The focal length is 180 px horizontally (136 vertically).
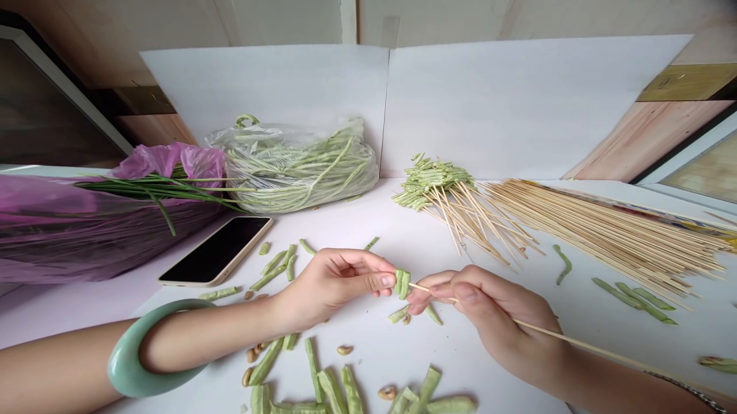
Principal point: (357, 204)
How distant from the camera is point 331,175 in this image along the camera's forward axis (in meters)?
0.354

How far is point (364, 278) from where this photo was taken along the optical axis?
0.522 ft

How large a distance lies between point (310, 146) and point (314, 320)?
32.5 centimetres

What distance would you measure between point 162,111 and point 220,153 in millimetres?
342

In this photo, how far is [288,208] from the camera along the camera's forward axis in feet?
1.143

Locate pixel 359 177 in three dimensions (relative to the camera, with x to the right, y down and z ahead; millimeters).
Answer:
(4, -78, 386)

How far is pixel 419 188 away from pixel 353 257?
26.7 centimetres

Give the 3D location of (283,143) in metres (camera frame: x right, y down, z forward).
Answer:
(-0.131, -0.143, 0.316)

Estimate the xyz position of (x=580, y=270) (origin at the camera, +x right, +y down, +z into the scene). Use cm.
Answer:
(29.4, 11.6, 23.6)

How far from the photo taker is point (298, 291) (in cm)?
14.9

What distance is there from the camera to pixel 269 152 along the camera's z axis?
315 mm

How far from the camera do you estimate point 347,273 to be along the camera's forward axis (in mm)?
187

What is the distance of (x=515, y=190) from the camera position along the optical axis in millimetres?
423

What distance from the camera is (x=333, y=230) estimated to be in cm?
32.0

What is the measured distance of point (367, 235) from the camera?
300mm
